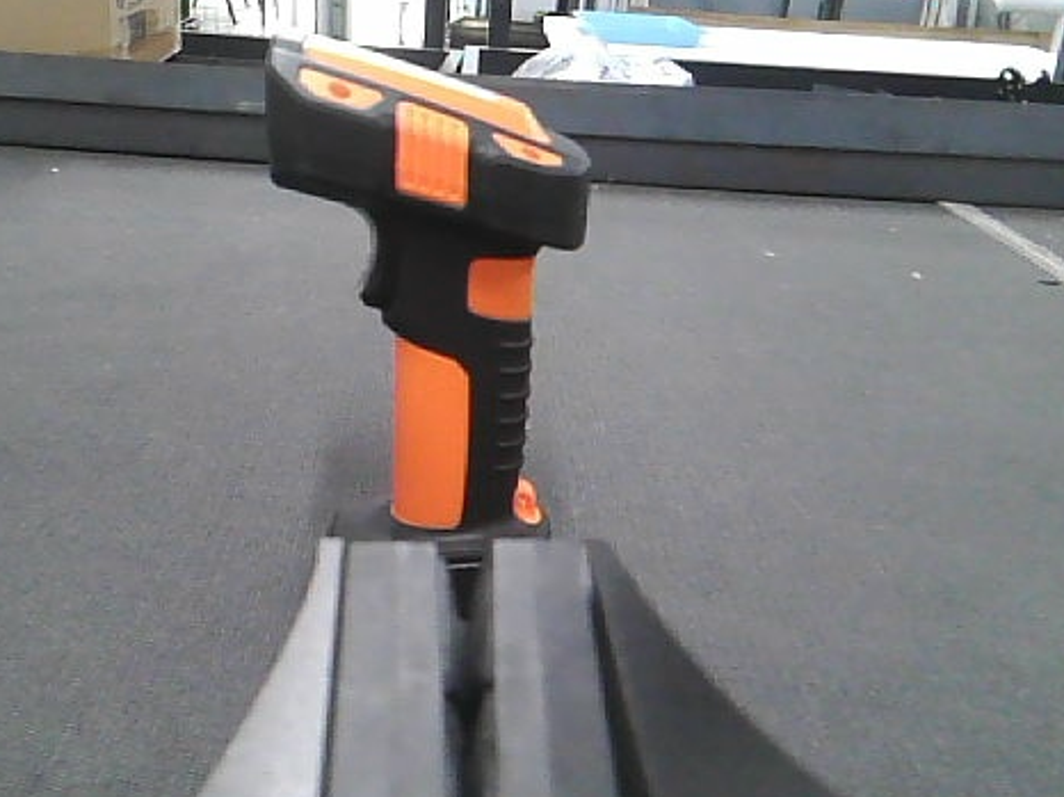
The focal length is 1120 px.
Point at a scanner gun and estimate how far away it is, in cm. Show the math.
Position in the image: (444, 238)
Opposite edges: (428, 69), (428, 526)
Span in the image = 526 − 69 = 457 px
Physical span ≈ 15.3 cm
Distance from the camera = focal length × physical span / span in the image = 1120 × 15.3 / 457 = 37.5 cm
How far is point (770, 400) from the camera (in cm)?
56.8
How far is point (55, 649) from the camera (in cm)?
36.1
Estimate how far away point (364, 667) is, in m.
0.096
